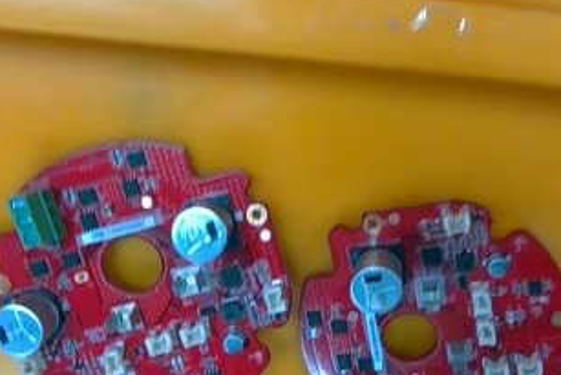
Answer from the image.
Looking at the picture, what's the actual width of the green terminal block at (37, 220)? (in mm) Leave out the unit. 13
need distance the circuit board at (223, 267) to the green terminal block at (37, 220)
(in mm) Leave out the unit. 56
